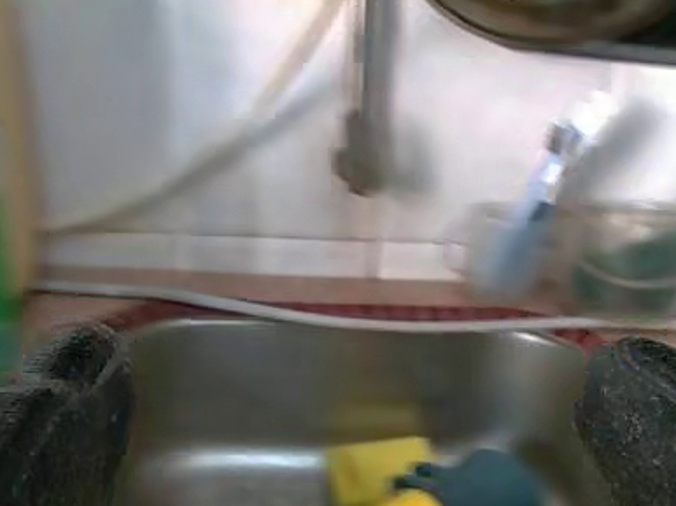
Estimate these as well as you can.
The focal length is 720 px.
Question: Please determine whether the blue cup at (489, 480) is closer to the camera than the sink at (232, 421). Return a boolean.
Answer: true

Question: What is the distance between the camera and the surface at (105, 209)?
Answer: 63.3 centimetres

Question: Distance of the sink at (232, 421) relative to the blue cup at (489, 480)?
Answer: 22.5 centimetres

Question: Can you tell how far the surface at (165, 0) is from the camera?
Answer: 58.8 centimetres

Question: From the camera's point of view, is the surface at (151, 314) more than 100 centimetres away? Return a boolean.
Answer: false

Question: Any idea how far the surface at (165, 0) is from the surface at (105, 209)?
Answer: 18.4 centimetres

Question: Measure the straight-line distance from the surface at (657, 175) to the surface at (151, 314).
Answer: 46.8 centimetres

